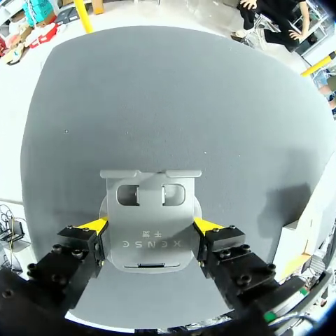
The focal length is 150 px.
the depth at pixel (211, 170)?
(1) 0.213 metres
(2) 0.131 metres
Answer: 1
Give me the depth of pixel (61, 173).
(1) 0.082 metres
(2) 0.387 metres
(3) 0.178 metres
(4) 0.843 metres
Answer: 3
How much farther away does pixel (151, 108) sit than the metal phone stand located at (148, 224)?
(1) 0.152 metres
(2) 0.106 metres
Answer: 2
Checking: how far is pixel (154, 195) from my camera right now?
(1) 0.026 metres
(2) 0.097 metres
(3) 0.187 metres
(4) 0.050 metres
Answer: 2
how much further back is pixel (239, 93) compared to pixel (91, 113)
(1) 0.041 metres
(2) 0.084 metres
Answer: 1
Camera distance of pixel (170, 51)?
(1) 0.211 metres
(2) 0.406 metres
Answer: 1
